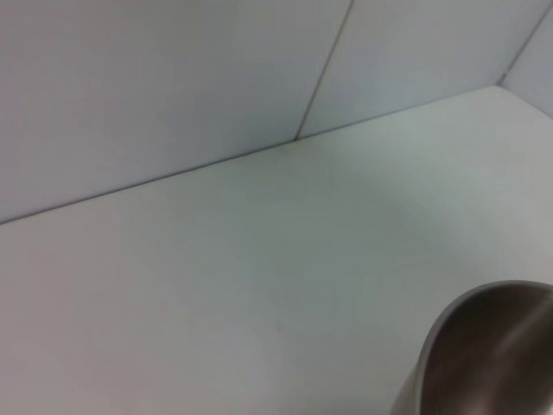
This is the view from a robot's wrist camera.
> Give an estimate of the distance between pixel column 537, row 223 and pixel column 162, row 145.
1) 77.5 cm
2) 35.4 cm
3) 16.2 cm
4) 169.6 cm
2) 35.4 cm
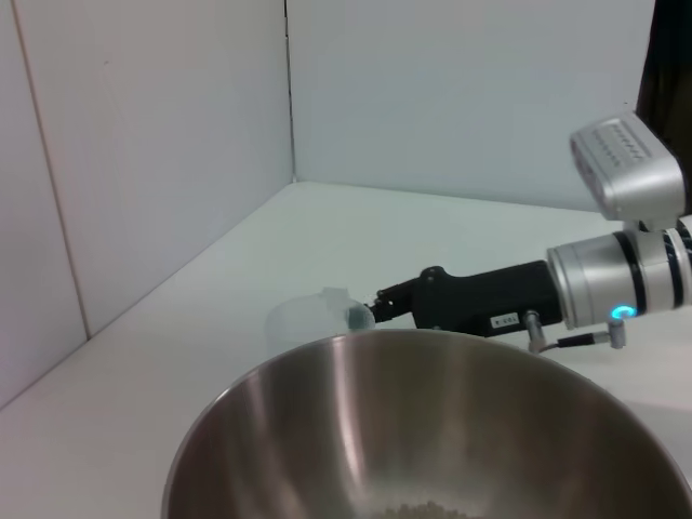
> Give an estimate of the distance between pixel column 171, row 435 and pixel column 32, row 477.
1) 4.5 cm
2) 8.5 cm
2) 8.5 cm
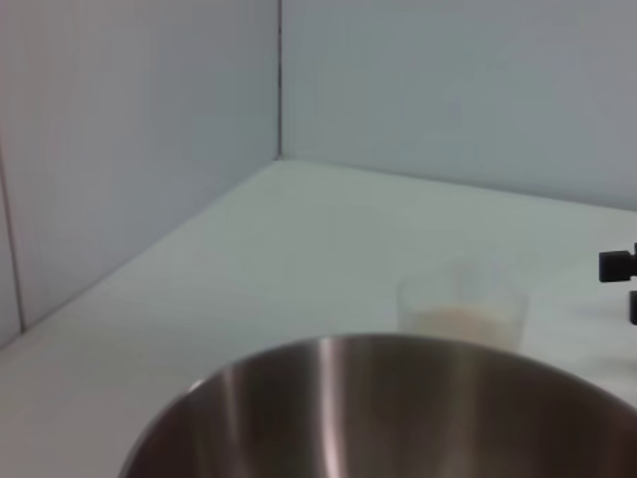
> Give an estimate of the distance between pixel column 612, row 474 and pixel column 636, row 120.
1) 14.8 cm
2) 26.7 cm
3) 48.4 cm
3) 48.4 cm
